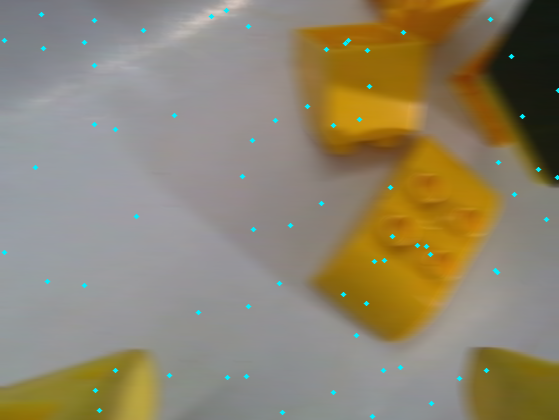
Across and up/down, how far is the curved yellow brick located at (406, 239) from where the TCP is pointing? Shift 27 mm right and 9 mm up.
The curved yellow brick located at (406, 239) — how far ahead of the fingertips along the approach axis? 40 mm more.
